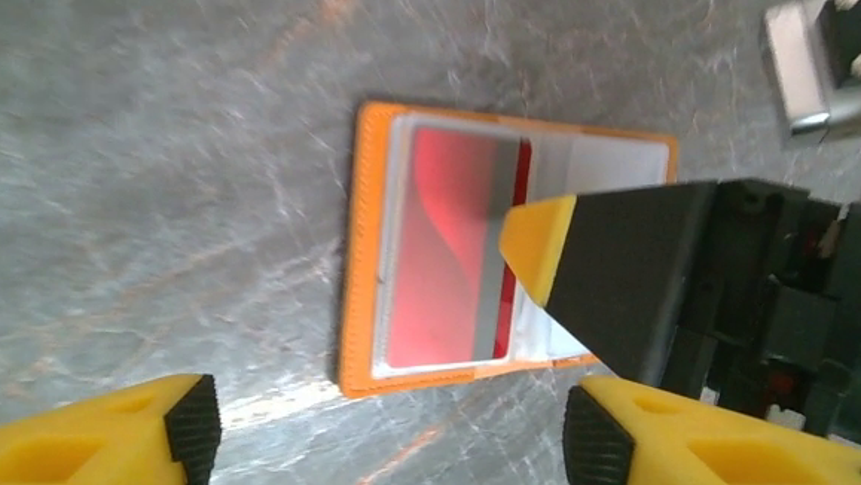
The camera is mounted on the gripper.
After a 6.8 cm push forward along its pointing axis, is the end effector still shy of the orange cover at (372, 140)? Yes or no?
yes

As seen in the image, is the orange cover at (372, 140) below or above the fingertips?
above

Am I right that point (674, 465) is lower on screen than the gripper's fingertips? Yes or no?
yes

